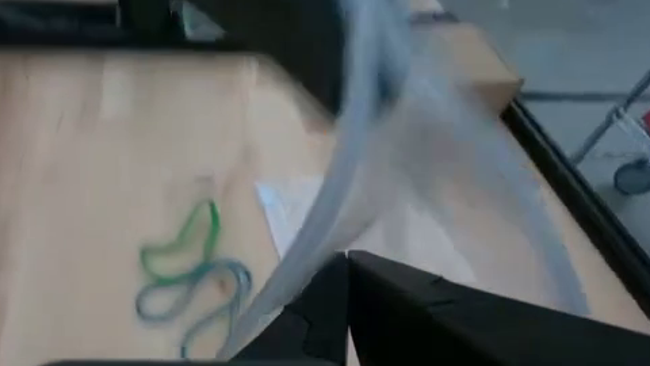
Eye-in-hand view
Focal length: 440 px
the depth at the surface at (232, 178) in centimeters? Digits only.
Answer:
35.5
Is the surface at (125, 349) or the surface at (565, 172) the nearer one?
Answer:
surface at (125, 349)
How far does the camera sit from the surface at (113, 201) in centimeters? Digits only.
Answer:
31.7
